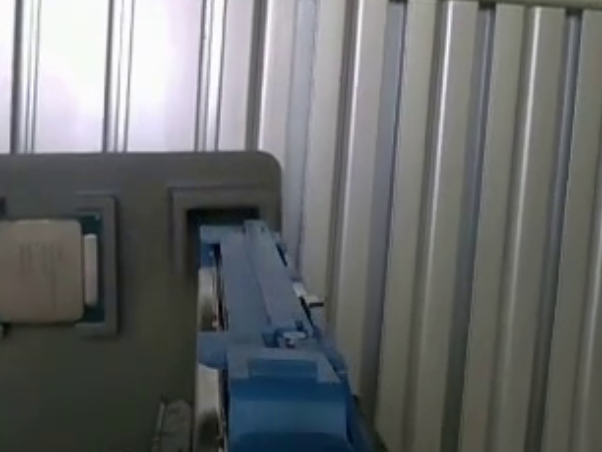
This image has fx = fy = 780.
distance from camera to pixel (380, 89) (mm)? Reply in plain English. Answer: The range from the camera to pixel (380, 89) is 347 millimeters.
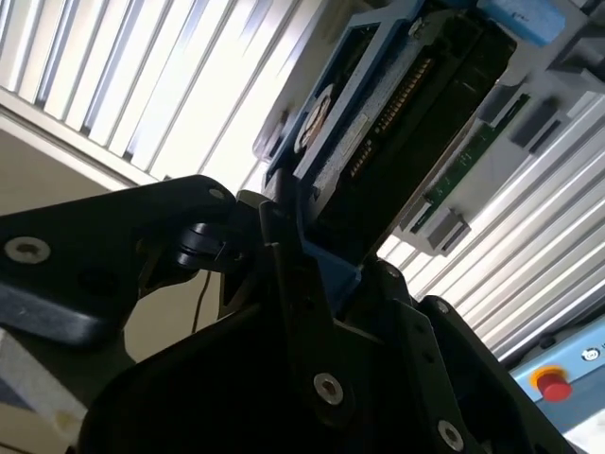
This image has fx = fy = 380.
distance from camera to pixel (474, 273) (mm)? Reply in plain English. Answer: The range from the camera to pixel (474, 273) is 380 millimeters.
